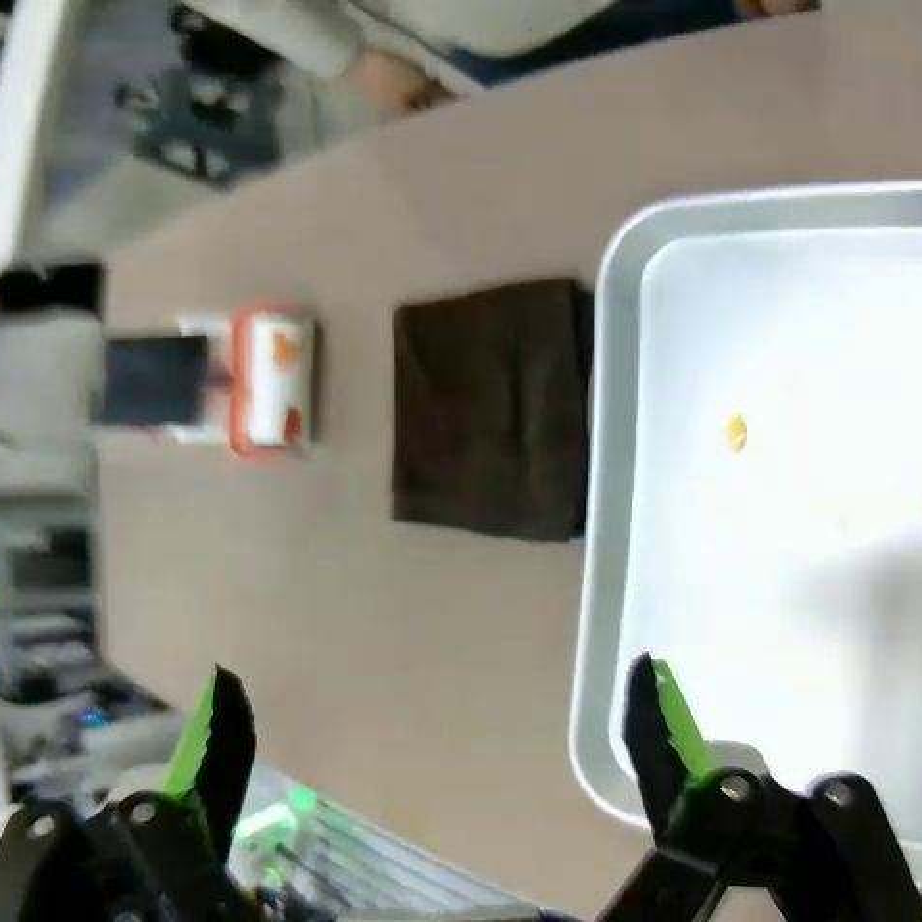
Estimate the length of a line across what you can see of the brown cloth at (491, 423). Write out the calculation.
Physical size ≈ 16.2 cm
Edge pixels: (490, 534), (494, 290)
Size in the image = sqrt((494 - 490)^2 + (534 - 290)^2) = 244 px
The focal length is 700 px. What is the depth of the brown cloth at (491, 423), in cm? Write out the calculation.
Distance = focal length * physical size / size in the image = 700 * 16.2 / 244 = 46.5 cm
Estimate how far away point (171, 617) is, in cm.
77.4
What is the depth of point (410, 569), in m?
0.520
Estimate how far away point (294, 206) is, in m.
0.609
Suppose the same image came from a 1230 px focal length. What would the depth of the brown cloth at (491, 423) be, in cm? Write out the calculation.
Distance = focal length * physical size / size in the image = 1230 * 16.2 / 244 = 81.7 cm
